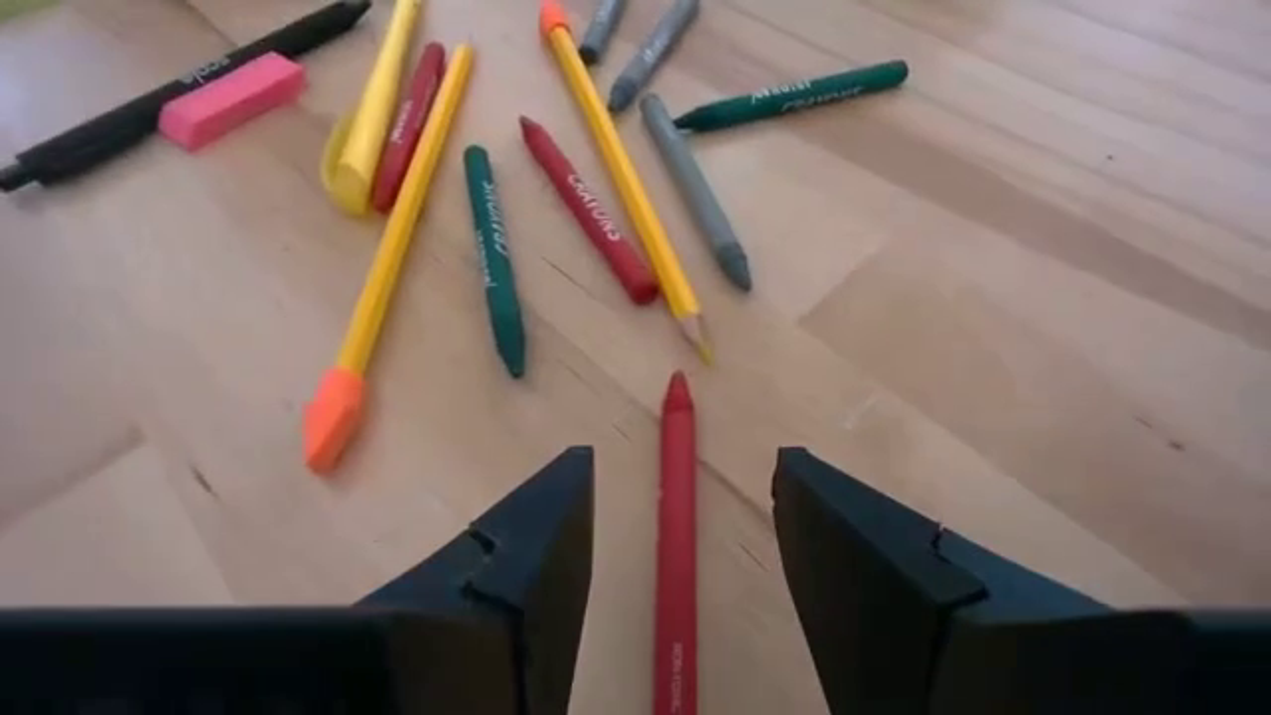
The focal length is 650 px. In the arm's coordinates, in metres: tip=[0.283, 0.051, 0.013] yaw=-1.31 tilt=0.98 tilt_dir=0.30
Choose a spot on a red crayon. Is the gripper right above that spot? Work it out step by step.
Red crayon: pixel (676, 527)
Spot straight below the gripper: (690, 538)
Gap right in the picture ≈ -0.003 m
Gap up in the picture ≈ 0.003 m
Picture right, in the arm's axes = (cos(yaw), sin(yaw)) = (cos(-1.31), sin(-1.31)) = (0.258, -0.966)
Picture up, in the arm's axes = (-sin(yaw), cos(yaw)) = (0.966, 0.258)
Move = gap right · picture right + gap up · picture up = -0.003 · (0.258, -0.966) + 0.003 · (0.966, 0.258) = (0.002, 0.004) m
Goal = tip + move = (0.283, 0.051) + (0.002, 0.004) = (0.285, 0.055) m
Length of the move = √(0.002² + 0.004²) = 0.004 m
Lined up (within 0.02 m)? 0.004 < 0.02, so yes
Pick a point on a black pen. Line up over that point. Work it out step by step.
Black pen: pixel (179, 90)
Spot straight below the gripper: (690, 538)
Gap right in the picture ≈ -0.171 m
Gap up in the picture ≈ 0.161 m
Picture right, in the arm's axes = (cos(yaw), sin(yaw)) = (cos(-1.31), sin(-1.31)) = (0.258, -0.966)
Picture up, in the arm's axes = (-sin(yaw), cos(yaw)) = (0.966, 0.258)
Move = gap right · picture right + gap up · picture up = -0.171 · (0.258, -0.966) + 0.161 · (0.966, 0.258) = (0.111, 0.207) m
Goal = tip + move = (0.283, 0.051) + (0.111, 0.207) = (0.394, 0.258) m
Length of the move = √(0.111² + 0.207²) = 0.235 m
Lined up before the move (within 0.02 m)? 0.235 ≥ 0.02, so no
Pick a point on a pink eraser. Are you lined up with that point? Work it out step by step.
Pink eraser: pixel (233, 100)
Spot straight below the gripper: (690, 538)
Gap right in the picture ≈ -0.151 m
Gap up in the picture ≈ 0.155 m
Picture right, in the arm's axes = (cos(yaw), sin(yaw)) = (cos(-1.31), sin(-1.31)) = (0.258, -0.966)
Picture up, in the arm's axes = (-sin(yaw), cos(yaw)) = (0.966, 0.258)
Move = gap right · picture right + gap up · picture up = -0.151 · (0.258, -0.966) + 0.155 · (0.966, 0.258) = (0.111, 0.186) m
Goal = tip + move = (0.283, 0.051) + (0.111, 0.186) = (0.394, 0.237) m
Length of the move = √(0.111² + 0.186²) = 0.217 m
Lined up (within 0.02 m)? 0.217 ≥ 0.02, so no
